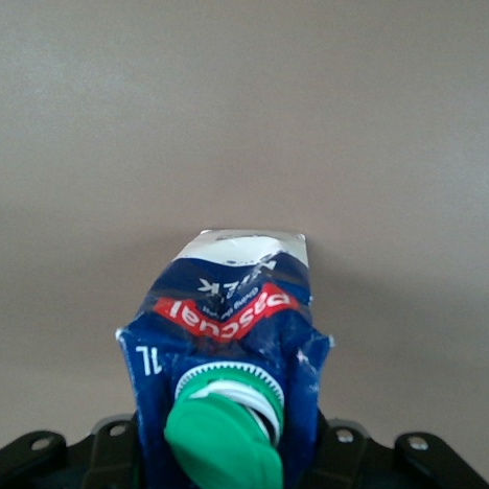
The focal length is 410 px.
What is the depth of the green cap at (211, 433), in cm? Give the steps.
Actual size ~ 2.7 cm
Edge pixels: (165, 433), (280, 433)
Size in pixels = 280 - 165 = 115 px
Depth = focal length * actual size / size in pixels = 410 * 2.7 / 115 = 9.6 cm
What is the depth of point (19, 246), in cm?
28.6
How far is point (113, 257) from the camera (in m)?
0.289
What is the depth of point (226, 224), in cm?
28.8
